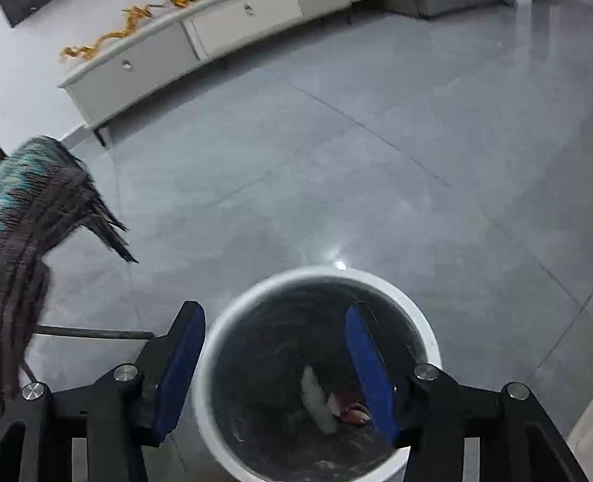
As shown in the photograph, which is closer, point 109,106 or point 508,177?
point 508,177

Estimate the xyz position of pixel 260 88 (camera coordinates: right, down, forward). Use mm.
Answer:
(-146, -643, 1283)

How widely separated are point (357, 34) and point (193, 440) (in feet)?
6.001

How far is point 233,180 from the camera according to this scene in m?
0.934

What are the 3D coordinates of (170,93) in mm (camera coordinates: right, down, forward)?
(-677, -796, 1551)

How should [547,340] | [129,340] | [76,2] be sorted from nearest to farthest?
[547,340] < [129,340] < [76,2]

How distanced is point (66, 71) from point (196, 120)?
2.698 ft

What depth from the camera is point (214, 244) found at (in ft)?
2.616

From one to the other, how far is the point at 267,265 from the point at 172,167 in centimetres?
59.3

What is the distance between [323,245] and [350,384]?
0.337 meters

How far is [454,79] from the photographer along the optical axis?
40.11 inches

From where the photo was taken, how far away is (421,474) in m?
0.052

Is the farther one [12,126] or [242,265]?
[12,126]

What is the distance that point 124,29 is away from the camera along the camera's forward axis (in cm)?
123.1

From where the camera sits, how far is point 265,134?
1043 millimetres

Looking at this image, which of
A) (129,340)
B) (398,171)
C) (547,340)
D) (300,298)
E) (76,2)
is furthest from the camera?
(76,2)

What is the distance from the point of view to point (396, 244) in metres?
0.678

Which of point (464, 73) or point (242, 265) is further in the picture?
point (464, 73)

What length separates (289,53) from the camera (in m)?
1.483

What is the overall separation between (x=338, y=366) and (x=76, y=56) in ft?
5.587

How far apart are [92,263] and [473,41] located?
1.863 metres

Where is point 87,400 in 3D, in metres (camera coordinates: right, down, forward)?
(-0.054, 0.043, 0.066)

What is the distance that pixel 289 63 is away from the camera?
138.6 cm
